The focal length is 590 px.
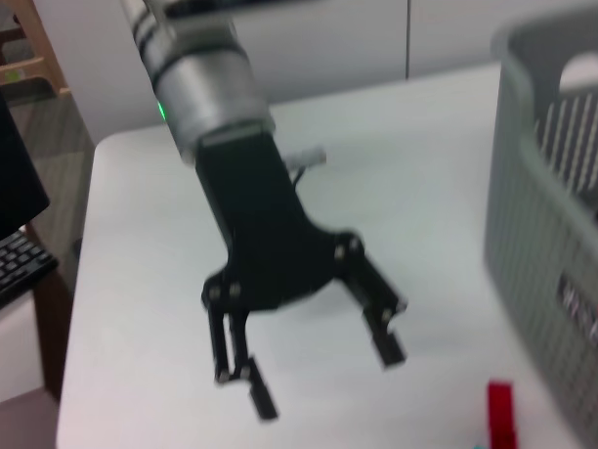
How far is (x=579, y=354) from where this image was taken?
0.328m

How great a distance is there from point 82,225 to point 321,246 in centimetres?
159.0

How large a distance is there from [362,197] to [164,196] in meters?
0.194

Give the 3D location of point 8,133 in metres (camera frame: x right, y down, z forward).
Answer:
(-0.330, -0.103, 0.685)

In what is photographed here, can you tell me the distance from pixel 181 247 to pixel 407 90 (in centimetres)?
31.2

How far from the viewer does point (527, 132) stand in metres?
0.325

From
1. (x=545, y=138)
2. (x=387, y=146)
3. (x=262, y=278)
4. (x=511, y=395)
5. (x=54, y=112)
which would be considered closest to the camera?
(x=262, y=278)

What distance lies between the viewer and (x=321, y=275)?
29.6 centimetres

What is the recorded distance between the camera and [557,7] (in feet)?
2.275

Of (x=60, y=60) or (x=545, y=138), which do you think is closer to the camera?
(x=545, y=138)

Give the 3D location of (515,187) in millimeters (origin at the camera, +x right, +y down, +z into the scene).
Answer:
(134, -23, 368)

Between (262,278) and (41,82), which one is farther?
(41,82)

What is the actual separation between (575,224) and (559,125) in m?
0.171

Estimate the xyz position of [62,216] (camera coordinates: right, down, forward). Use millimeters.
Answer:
(-707, -23, 1793)

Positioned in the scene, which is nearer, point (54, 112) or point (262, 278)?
point (262, 278)

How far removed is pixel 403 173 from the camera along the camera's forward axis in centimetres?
55.7

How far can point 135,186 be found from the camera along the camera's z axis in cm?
60.0

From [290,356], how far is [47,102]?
2.204 m

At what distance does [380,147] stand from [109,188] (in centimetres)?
27.5

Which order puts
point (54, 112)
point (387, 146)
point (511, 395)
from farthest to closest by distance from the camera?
point (54, 112), point (387, 146), point (511, 395)

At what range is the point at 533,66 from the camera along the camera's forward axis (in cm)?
40.1

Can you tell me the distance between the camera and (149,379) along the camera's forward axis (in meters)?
0.432

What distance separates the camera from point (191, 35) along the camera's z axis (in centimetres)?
29.8
